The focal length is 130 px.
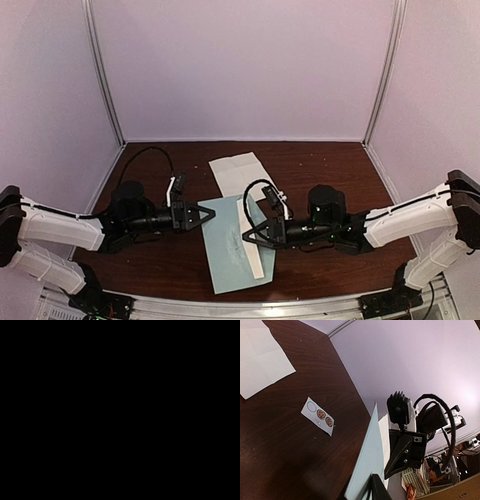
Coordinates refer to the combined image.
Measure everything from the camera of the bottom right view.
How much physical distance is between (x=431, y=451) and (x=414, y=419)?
66.0cm

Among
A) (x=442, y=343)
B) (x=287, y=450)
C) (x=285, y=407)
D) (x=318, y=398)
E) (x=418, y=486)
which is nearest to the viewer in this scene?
(x=287, y=450)

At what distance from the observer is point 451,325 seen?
0.523 m

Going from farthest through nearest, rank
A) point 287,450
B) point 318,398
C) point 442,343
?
1. point 442,343
2. point 318,398
3. point 287,450

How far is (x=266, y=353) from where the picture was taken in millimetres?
231

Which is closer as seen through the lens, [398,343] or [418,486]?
[398,343]

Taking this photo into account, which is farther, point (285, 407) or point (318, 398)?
point (318, 398)

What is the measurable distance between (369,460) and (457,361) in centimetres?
82.1

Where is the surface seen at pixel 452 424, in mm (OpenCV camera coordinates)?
(118, 15, 139)

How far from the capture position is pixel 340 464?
1.089 ft

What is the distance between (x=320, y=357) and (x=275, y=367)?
0.901ft

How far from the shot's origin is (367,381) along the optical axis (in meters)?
0.751

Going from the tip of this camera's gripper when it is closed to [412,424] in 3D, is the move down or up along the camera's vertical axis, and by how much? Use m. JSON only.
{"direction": "up", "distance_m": 0.032}

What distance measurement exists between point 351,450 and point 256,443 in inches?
11.89

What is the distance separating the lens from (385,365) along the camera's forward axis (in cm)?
70.2

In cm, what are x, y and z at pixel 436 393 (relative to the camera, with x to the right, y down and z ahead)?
(43.1, -11.9, 65.6)

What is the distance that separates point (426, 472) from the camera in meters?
0.806

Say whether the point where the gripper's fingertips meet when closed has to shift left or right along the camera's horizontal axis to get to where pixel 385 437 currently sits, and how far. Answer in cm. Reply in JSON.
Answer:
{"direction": "right", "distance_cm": 2.6}

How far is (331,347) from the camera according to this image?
0.657 m

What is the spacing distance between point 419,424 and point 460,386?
1.957 feet

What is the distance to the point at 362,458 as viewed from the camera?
0.076 m

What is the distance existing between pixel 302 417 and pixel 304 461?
107mm

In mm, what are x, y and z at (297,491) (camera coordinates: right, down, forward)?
(-124, 147, 185)

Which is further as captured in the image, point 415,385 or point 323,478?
point 415,385

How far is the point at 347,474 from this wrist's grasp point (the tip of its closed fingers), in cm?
27.8

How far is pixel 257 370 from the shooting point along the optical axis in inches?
7.83

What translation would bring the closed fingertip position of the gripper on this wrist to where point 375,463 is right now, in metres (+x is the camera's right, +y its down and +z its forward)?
(0.010, -0.008, 0.015)
